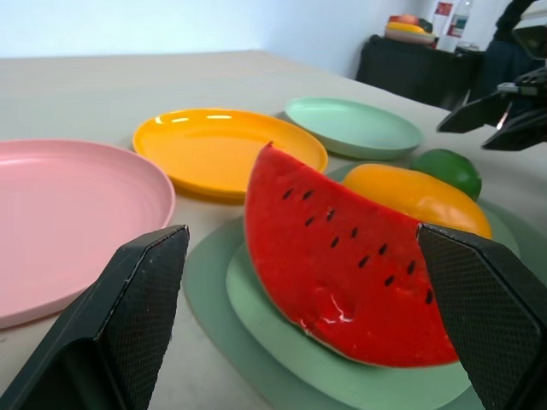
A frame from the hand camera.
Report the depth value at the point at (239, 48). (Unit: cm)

~88.2 cm

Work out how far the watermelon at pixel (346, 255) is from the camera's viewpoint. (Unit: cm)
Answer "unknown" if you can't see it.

~16.6 cm

